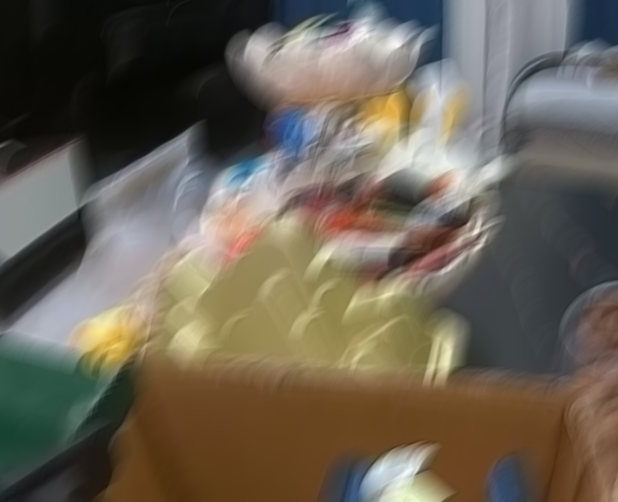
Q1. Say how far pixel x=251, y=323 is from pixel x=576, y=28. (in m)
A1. 2.470 meters

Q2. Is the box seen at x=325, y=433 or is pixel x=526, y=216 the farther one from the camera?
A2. pixel x=526, y=216

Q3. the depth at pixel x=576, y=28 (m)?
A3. 2.248 meters

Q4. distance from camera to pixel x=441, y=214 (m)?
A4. 0.516 meters

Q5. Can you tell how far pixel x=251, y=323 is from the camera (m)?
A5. 0.333 meters

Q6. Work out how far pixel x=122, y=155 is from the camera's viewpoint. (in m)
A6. 1.910 meters

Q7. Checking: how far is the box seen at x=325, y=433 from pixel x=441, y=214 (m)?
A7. 0.285 meters

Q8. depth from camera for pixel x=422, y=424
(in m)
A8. 0.268 meters

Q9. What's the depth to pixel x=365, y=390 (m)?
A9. 0.269 meters

